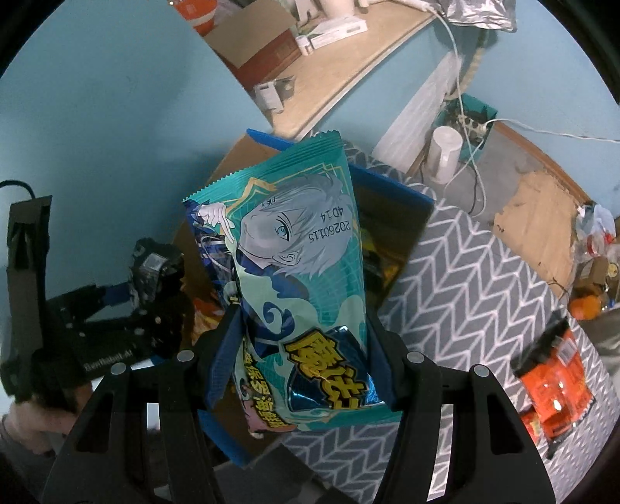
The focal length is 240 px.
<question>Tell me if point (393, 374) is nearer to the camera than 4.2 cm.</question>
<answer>no</answer>
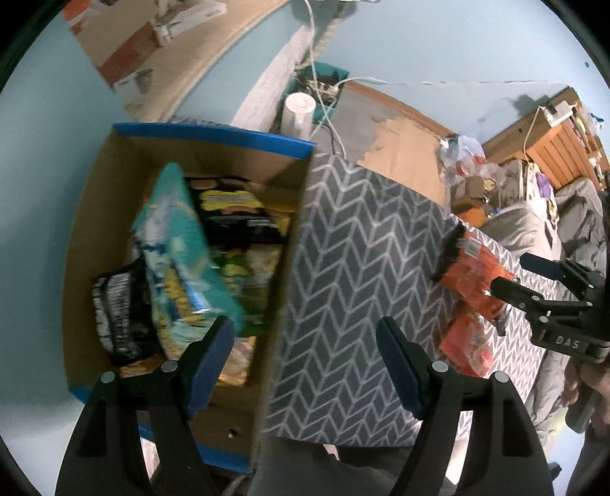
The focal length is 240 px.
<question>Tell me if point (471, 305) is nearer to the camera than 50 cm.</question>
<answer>yes</answer>
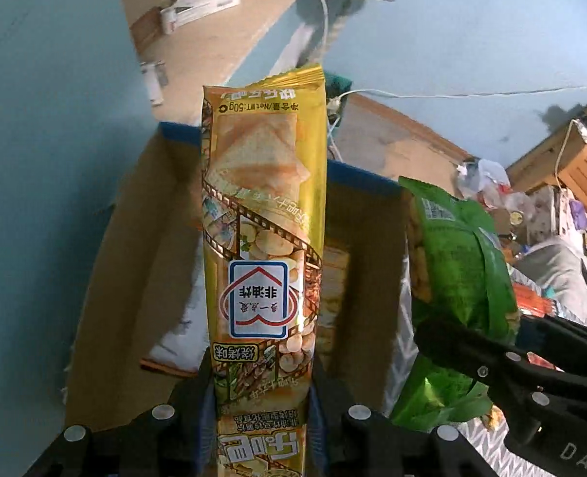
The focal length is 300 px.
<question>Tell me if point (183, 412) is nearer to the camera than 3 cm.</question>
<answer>no</answer>
